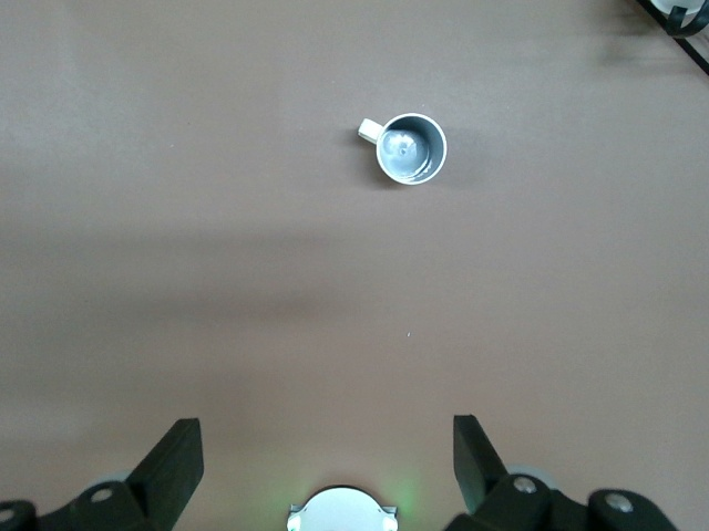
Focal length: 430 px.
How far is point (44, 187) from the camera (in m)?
0.61
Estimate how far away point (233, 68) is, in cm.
57.1
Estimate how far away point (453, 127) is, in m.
0.59
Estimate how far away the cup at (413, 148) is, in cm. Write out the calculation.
Actual size ≈ 9.4 cm
Endpoints: (377, 154), (446, 144)
Size in pixels = √((446 − 377)² + (154 − 144)²) = 70 px
Distance = focal length × actual size ÷ size in pixels = 430 × 9.4 ÷ 70 = 57.7 cm
